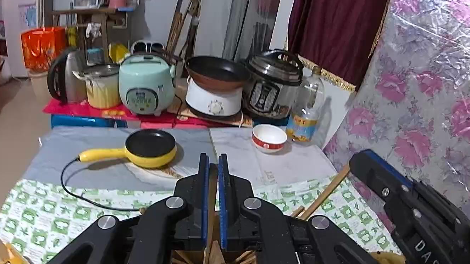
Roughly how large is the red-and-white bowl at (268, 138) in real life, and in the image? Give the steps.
True span ~ 11.8 cm
Edge pixels: (252, 130), (283, 146)
Span in pixels = sqrt((283 - 252)**2 + (146 - 130)**2) = 35 px
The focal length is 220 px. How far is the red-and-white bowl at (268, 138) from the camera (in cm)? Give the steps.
Depth = focal length * true span / span in pixels = 220 * 11.8 / 35 = 74.2 cm
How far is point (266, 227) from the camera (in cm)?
6.6
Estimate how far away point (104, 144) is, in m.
0.636
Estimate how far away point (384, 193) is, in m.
0.100
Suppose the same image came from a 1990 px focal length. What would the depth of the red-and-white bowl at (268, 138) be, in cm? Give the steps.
Depth = focal length * true span / span in pixels = 1990 * 11.8 / 35 = 670.9 cm
